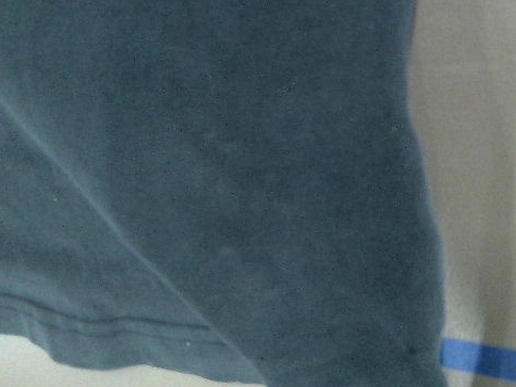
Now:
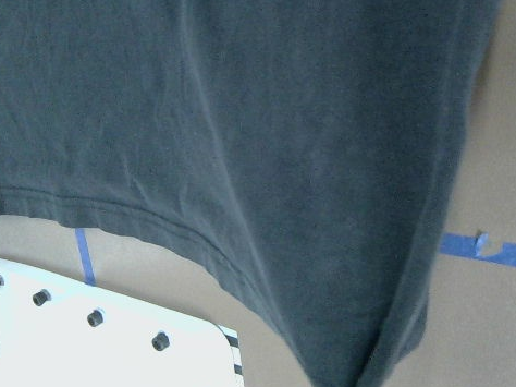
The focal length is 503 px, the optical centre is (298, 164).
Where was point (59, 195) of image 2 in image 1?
out of view
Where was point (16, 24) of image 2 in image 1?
out of view
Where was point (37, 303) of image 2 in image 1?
out of view
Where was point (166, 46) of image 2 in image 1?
out of view
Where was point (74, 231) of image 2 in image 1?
out of view
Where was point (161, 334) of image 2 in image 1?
out of view
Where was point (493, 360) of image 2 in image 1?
out of view
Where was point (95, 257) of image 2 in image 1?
out of view
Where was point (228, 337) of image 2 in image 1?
out of view
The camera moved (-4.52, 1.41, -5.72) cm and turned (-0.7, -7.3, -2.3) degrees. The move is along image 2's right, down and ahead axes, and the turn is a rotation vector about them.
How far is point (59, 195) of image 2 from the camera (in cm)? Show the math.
In image 1: out of view, so can't triangulate
Estimated depth ≈ 33.7 cm
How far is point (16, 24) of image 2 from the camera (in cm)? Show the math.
In image 1: out of view, so can't triangulate
Estimated depth ≈ 31.2 cm
